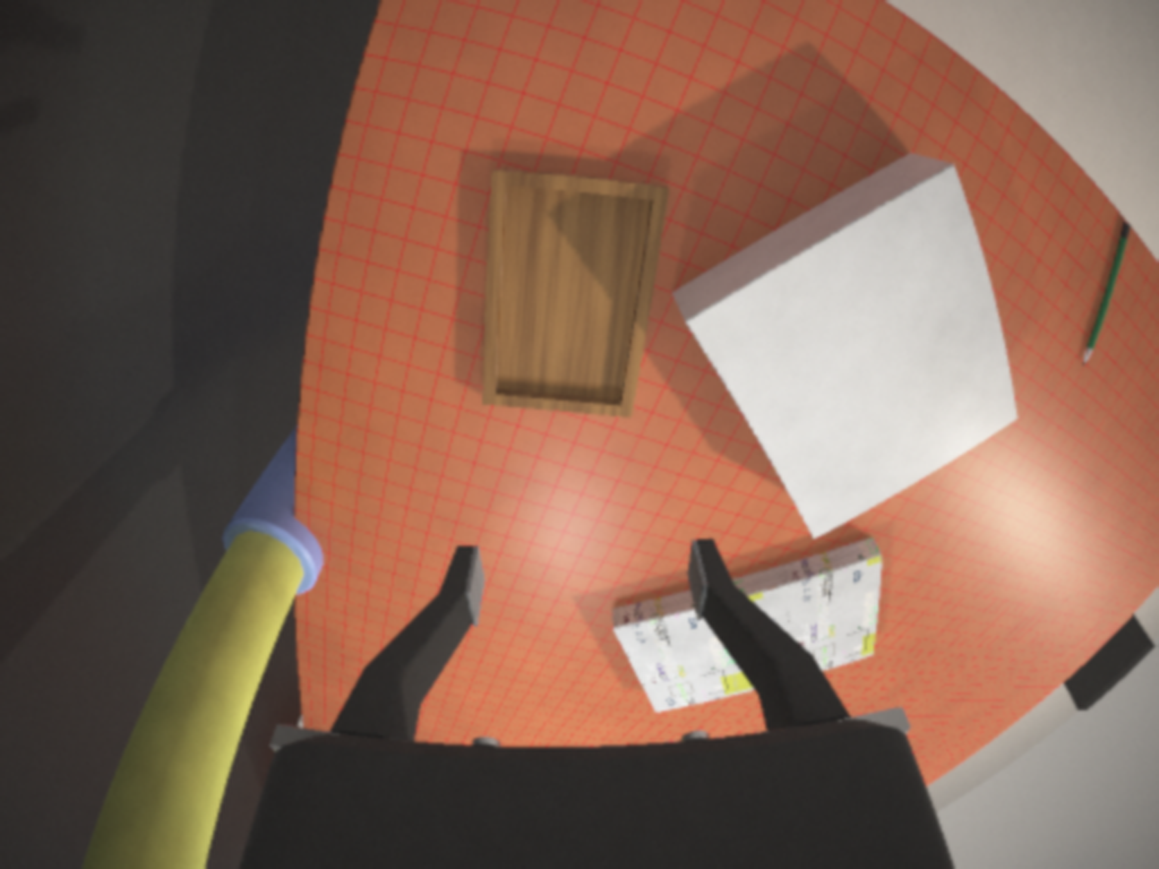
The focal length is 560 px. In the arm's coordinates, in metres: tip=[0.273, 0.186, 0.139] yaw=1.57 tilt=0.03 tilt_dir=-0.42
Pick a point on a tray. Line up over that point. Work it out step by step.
Tray: at (569, 290)
Where the gripper would land: (583, 299)
Gap right in the picture ~ -0.007 m
Gap up in the picture ~ 0.006 m
Picture right, in the arm's axes = (cos(yaw), sin(yaw)) = (cos(1.57), sin(1.57)) = (0.001, 1.000)
Picture up, in the arm's axes = (-sin(yaw), cos(yaw)) = (-1.000, 0.001)
Move = gap right * picture right + gap up * picture up = -0.007 * (0.001, 1.000) + 0.006 * (-1.000, 0.001) = (-0.006, -0.007) m
Goal = tip + move = (0.273, 0.186) + (-0.006, -0.007) = (0.267, 0.179) m
Distance to move = sqrt((-0.006)**2 + (-0.007)**2) = 0.009 m
Lined up before moving (within 0.02 m)? 0.009 < 0.02, so yes
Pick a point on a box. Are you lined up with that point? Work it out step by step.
Box: at (861, 340)
Where the gripper would land: (583, 299)
Gap right in the picture ~ 0.153 m
Gap up in the picture ~ -0.007 m
Picture right, in the arm's axes = (cos(yaw), sin(yaw)) = (cos(1.57), sin(1.57)) = (0.001, 1.000)
Picture up, in the arm's axes = (-sin(yaw), cos(yaw)) = (-1.000, 0.001)
Move = gap right * picture right + gap up * picture up = 0.153 * (0.001, 1.000) + (-0.007) * (-1.000, 0.001) = (0.007, 0.153) m
Goal = tip + move = (0.273, 0.186) + (0.007, 0.153) = (0.280, 0.339) m
Distance to move = sqrt(0.007**2 + 0.153**2) = 0.153 m
Lined up (within 0.02 m)? 0.153 >= 0.02, so no
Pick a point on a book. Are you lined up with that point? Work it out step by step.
Book: at (791, 591)
Where the gripper would land: (583, 299)
Gap right in the picture ~ 0.164 m
Gap up in the picture ~ -0.238 m
Picture right, in the arm's axes = (cos(yaw), sin(yaw)) = (cos(1.57), sin(1.57)) = (0.001, 1.000)
Picture up, in the arm's axes = (-sin(yaw), cos(yaw)) = (-1.000, 0.001)
Move = gap right * picture right + gap up * picture up = 0.164 * (0.001, 1.000) + (-0.238) * (-1.000, 0.001) = (0.238, 0.164) m
Goal = tip + move = (0.273, 0.186) + (0.238, 0.164) = (0.511, 0.350) m
Distance to move = sqrt(0.238**2 + 0.164**2) = 0.289 m
Lined up (within 0.02 m)? 0.289 >= 0.02, so no
